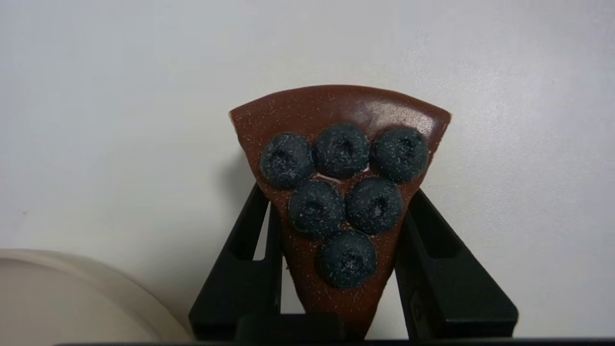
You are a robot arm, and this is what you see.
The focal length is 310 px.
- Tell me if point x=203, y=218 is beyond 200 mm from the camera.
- No
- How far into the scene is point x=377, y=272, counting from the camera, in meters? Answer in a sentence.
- Point x=377, y=272 has a depth from the camera of 0.086 m.
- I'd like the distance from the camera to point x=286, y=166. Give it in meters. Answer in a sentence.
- In camera coordinates, point x=286, y=166 has a depth of 0.081 m.
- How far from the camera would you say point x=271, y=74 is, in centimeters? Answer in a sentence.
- From the viewpoint of this photo, point x=271, y=74 is 15.0 cm away.
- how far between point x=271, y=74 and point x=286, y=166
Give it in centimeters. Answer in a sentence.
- Measured point to point, point x=271, y=74 and point x=286, y=166 are 8.3 cm apart.
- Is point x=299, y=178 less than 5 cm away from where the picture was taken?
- No
